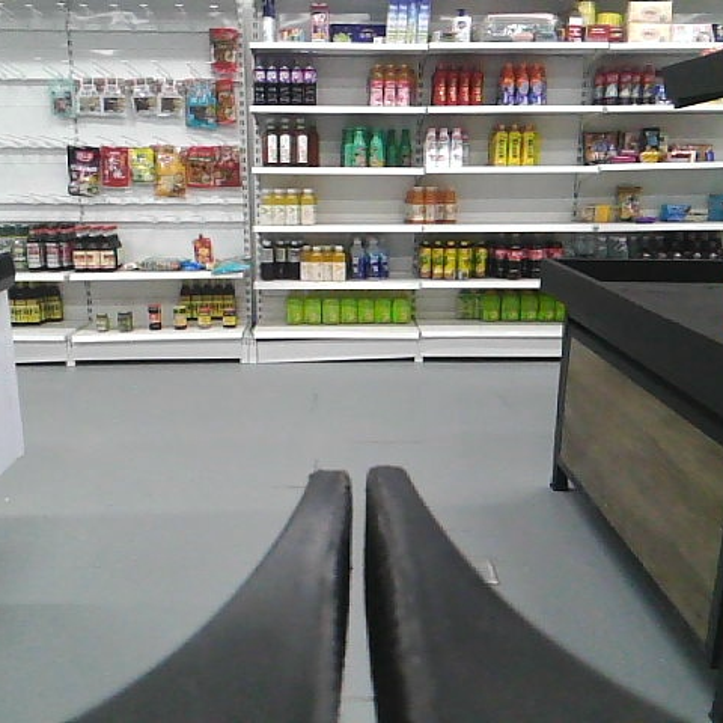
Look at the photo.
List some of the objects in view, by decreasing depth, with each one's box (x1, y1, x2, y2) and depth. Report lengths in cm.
1. red snack bag: [101, 146, 131, 188]; 399.4 cm
2. white store shelf: [253, 324, 420, 342]; 391.5 cm
3. yellow bottle: [490, 124, 509, 166]; 384.1 cm
4. yellow bottle: [521, 124, 539, 166]; 384.1 cm
5. yellow bottle: [508, 125, 523, 166]; 384.0 cm
6. white store shelf: [250, 42, 428, 56]; 371.1 cm
7. cardboard box: [672, 23, 714, 42]; 364.9 cm
8. cardboard box: [627, 23, 672, 42]; 362.5 cm

